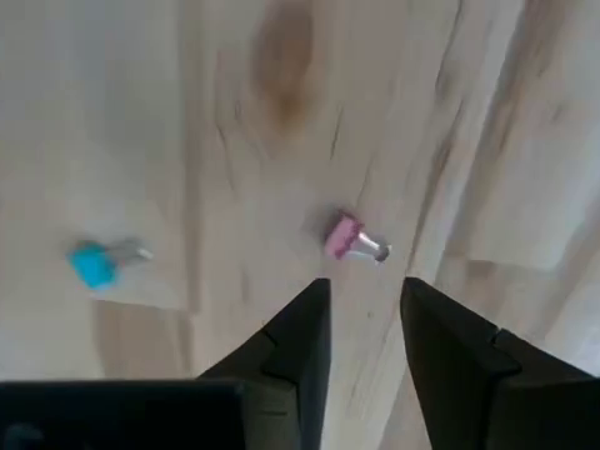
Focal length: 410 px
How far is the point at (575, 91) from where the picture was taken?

0.116 m

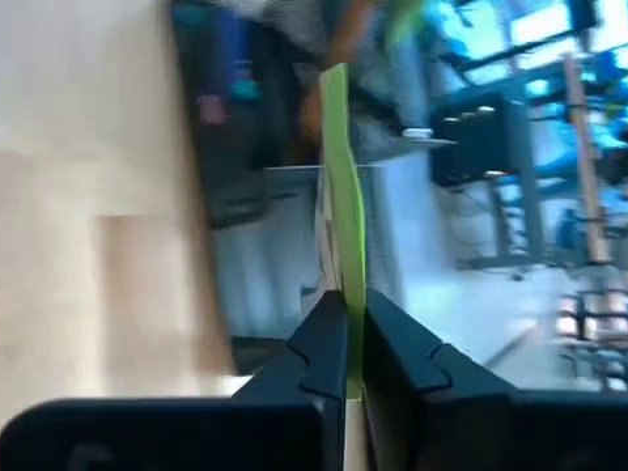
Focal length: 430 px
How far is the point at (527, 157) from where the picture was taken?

2.379 m

